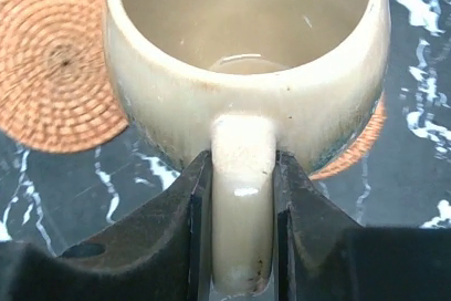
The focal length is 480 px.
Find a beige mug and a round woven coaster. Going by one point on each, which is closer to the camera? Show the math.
Beige mug: at (247, 18), depth: about 19.9 cm
Round woven coaster: at (42, 86), depth: about 27.8 cm
Comparison: 19.9 < 27.8
Closer: beige mug
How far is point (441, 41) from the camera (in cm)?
29.7
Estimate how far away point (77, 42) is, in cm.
28.1
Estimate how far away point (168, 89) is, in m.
0.137
